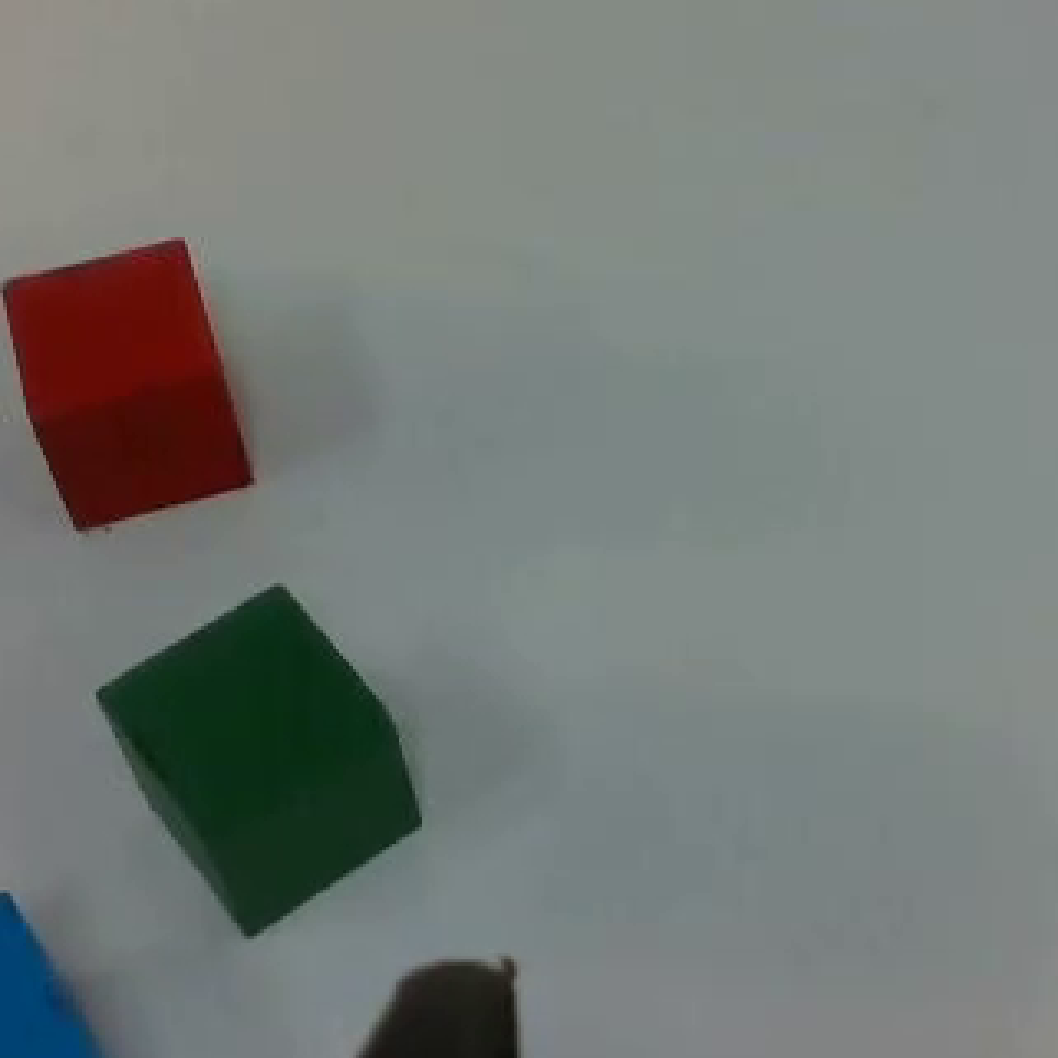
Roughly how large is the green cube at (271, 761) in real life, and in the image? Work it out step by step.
Real span ≈ 6.6 cm
Opposite edges: (191, 637), (345, 875)
Span in the image = √((345 − 191)² + (875 − 637)²) = 283 px
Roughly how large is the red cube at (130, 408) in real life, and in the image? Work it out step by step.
Real span ≈ 6.6 cm
Opposite edges: (90, 261), (157, 506)
Span in the image = √((157 − 90)² + (506 − 261)²) = 254 px
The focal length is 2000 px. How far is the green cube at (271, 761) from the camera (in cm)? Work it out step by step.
Depth = focal length × real span ÷ span in the image = 2000 × 6.6 ÷ 283 = 46.6 cm
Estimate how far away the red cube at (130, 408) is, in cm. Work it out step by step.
Depth = focal length × real span ÷ span in the image = 2000 × 6.6 ÷ 254 = 52.0 cm
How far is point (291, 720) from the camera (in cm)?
44.0
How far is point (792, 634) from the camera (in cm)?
50.7
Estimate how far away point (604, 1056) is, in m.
0.44
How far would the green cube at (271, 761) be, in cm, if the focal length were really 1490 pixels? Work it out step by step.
Depth = focal length × real span ÷ span in the image = 1490 × 6.6 ÷ 283 = 34.7 cm
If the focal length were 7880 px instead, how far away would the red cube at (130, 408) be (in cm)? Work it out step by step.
Depth = focal length × real span ÷ span in the image = 7880 × 6.6 ÷ 254 = 204.8 cm
